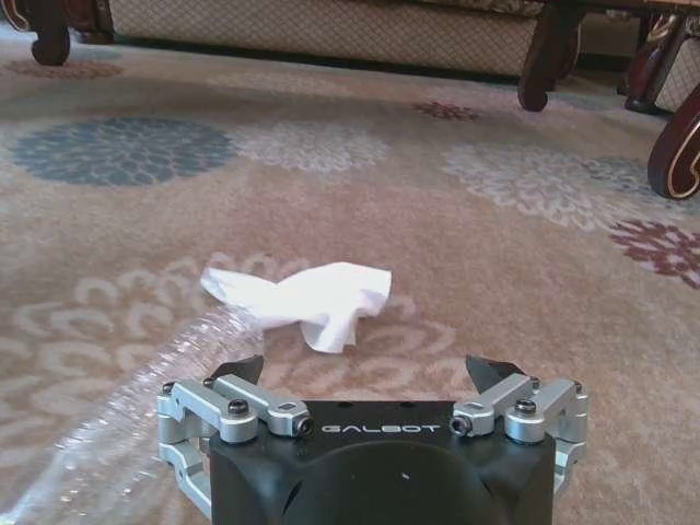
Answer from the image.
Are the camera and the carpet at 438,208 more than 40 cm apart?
yes
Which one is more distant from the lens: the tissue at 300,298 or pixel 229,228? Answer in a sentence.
Pixel 229,228 lies farther out.
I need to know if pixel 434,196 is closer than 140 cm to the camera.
yes
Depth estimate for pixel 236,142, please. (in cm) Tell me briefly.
About 85.1 cm.
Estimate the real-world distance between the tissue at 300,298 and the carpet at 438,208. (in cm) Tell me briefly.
Around 35.7 cm, point to point.
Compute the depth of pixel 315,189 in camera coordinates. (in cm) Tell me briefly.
Approximately 69.0 cm.
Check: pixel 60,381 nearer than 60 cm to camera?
yes
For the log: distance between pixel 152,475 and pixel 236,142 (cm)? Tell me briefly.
Approximately 69.5 cm.
